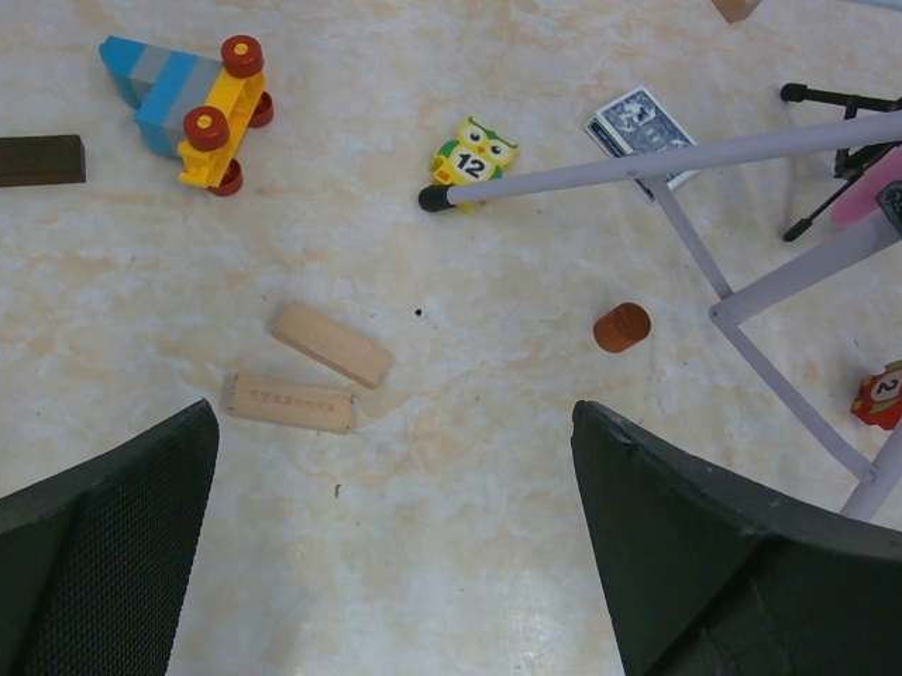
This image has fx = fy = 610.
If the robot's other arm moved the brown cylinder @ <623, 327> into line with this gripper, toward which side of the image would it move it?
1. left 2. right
1
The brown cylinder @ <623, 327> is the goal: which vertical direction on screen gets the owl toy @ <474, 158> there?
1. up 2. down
2
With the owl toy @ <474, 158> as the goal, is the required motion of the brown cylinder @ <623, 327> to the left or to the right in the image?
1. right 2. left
2
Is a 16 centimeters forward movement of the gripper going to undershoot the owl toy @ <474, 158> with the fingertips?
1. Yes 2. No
1
